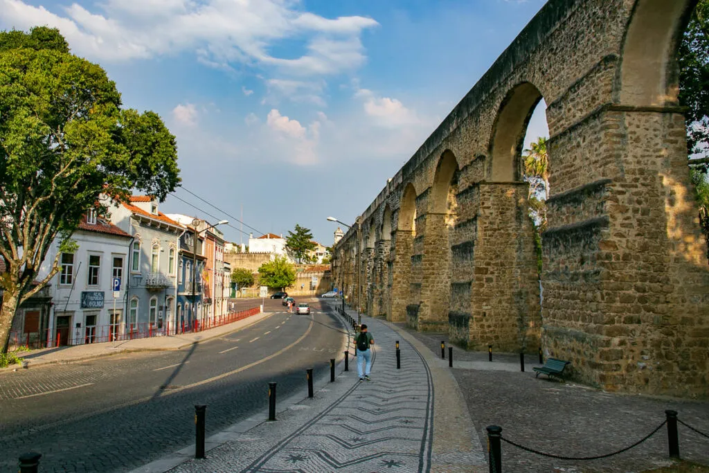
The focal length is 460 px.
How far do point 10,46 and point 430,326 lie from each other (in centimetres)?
2186

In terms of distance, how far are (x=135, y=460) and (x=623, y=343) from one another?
992 cm

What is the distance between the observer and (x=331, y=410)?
9.04m

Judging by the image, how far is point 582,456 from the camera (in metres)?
6.35

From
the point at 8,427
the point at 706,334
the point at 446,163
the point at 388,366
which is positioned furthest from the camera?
the point at 446,163

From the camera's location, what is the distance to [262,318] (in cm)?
4194

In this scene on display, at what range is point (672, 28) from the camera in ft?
34.6

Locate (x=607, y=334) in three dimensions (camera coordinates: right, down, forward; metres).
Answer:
(5.70, 2.20, 10.32)

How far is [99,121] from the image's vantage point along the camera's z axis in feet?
50.8

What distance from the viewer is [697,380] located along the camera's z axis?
33.2 feet

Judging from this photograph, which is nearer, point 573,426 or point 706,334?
point 573,426

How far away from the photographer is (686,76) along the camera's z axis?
52.3ft

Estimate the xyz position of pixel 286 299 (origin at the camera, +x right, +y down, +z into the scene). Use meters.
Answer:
(-9.14, 8.45, 61.41)

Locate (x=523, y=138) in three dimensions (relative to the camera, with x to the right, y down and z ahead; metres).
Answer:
(6.46, -3.77, 17.55)

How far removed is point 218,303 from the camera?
45.6 meters

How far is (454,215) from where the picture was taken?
83.9 ft

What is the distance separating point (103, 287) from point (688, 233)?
81.4ft

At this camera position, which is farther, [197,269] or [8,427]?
[197,269]

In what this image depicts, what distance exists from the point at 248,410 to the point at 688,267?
10242mm

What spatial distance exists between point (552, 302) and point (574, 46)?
690 centimetres

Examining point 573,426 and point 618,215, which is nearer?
point 573,426

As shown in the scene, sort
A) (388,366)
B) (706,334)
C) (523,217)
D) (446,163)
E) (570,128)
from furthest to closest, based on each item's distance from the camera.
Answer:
(446,163), (523,217), (388,366), (570,128), (706,334)

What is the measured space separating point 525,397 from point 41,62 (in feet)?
56.1
